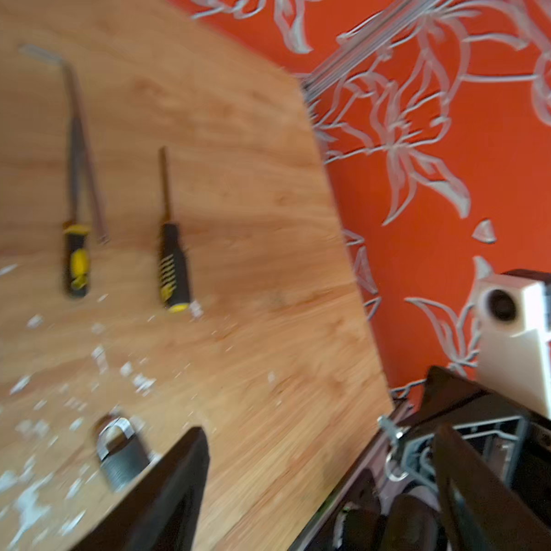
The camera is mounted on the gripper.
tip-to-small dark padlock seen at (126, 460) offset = 16.4 centimetres to the left / 17.1 centimetres down / 10.8 centimetres forward
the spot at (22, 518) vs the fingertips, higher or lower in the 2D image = Lower
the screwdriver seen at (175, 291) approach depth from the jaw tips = 21.7 centimetres
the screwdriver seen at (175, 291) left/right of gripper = Left
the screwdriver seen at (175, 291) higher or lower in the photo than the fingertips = Higher
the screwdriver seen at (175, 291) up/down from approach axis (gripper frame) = 8.0 centimetres down
